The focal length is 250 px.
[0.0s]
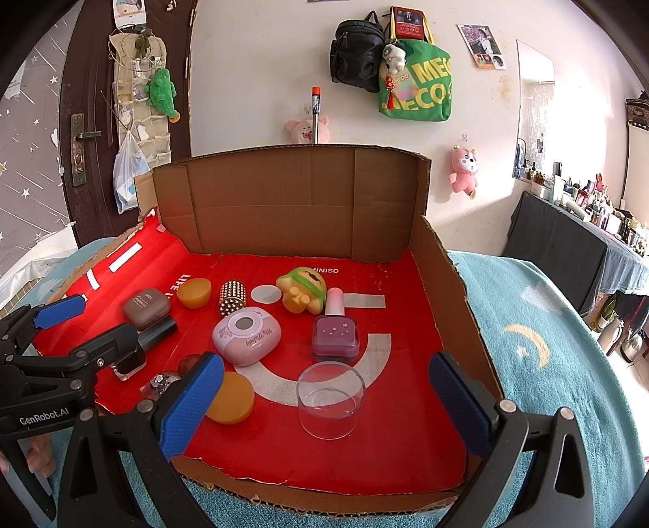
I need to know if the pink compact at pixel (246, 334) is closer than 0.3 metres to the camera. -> yes
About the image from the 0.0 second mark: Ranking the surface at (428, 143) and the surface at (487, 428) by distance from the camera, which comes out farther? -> the surface at (428, 143)
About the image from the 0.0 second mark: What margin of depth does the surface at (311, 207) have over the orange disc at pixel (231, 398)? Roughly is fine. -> 0.14 metres
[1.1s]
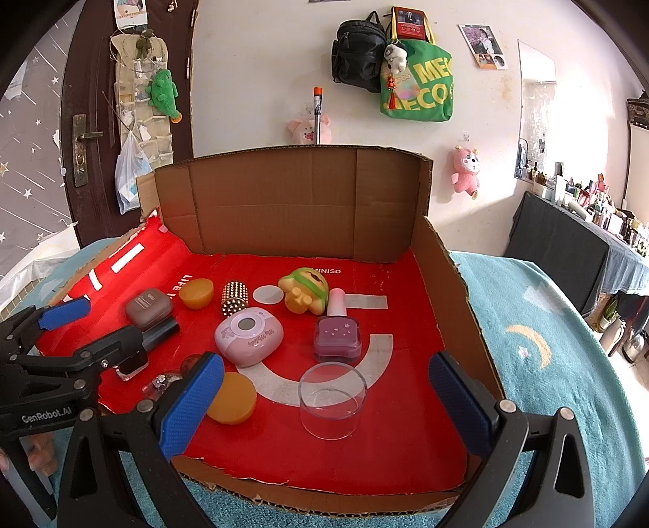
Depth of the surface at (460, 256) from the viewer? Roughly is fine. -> 0.34 metres
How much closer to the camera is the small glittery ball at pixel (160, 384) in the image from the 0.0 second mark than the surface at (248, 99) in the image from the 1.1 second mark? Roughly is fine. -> 0.80 metres
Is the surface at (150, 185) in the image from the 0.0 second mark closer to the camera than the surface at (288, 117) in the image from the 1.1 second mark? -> yes
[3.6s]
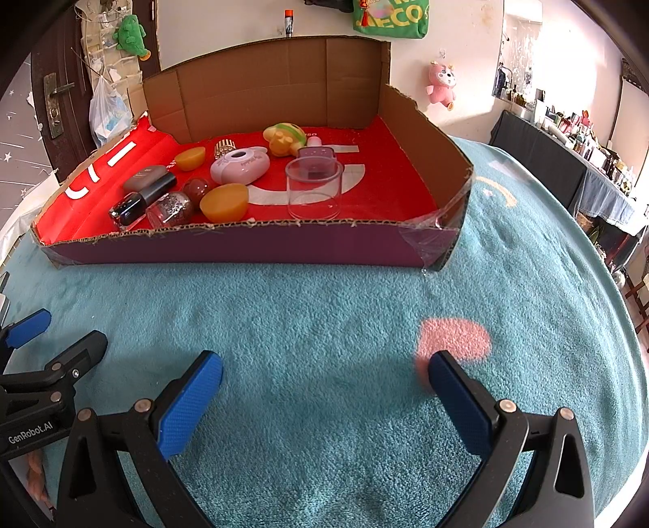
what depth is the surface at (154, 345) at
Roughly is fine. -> 0.11 metres
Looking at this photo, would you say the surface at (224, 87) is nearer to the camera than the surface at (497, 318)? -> no
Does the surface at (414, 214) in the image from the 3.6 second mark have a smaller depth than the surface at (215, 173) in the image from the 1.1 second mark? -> yes
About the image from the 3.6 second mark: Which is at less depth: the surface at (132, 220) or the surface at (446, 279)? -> the surface at (446, 279)
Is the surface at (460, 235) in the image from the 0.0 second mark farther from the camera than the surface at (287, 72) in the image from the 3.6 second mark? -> yes
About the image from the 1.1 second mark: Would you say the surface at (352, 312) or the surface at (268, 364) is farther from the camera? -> the surface at (352, 312)
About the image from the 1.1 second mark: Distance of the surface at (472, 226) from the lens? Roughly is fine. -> 1.14 metres
